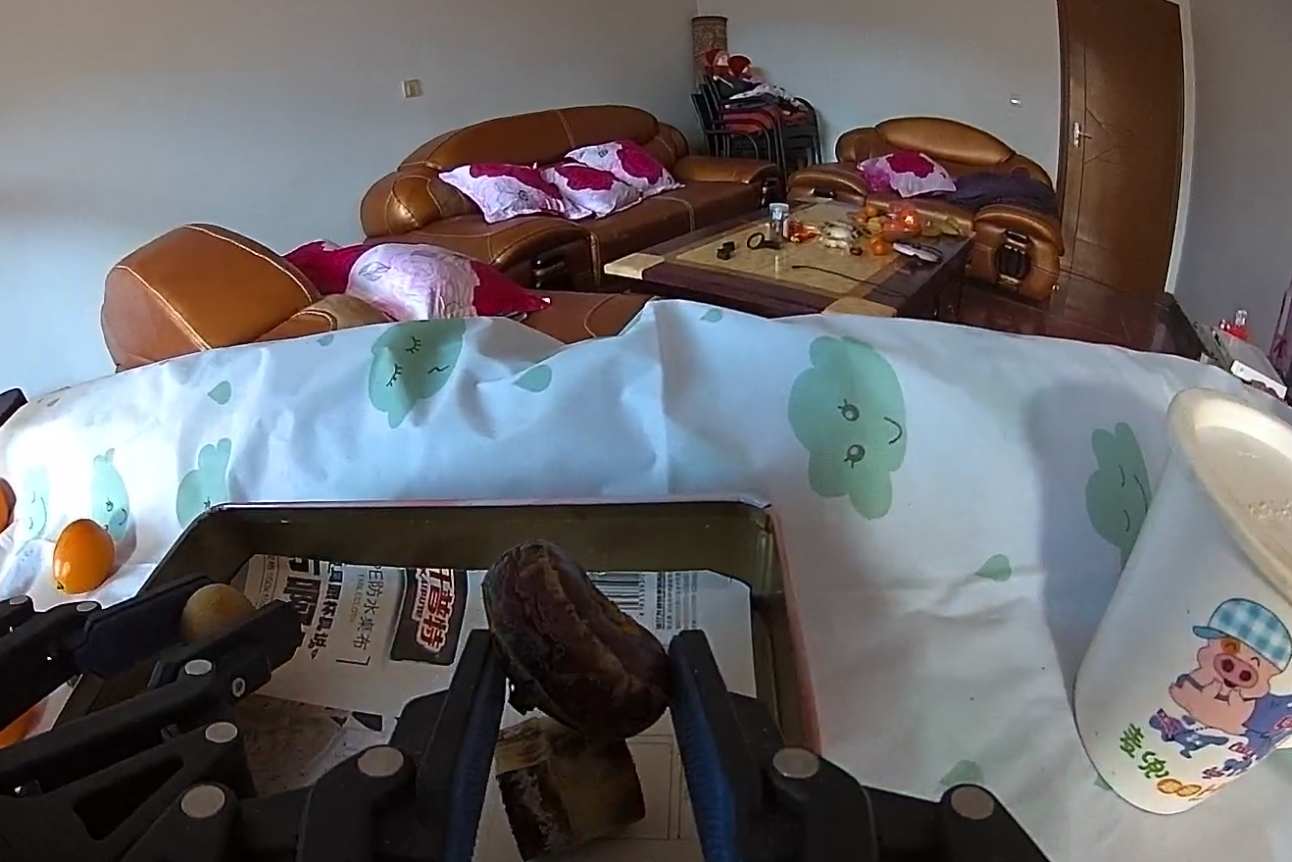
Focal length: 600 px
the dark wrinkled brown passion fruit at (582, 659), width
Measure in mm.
26 millimeters
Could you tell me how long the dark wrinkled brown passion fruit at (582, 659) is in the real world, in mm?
41 millimeters
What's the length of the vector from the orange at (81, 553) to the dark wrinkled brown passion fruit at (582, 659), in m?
0.279 meters
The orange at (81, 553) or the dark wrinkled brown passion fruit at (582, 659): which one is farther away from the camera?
The orange
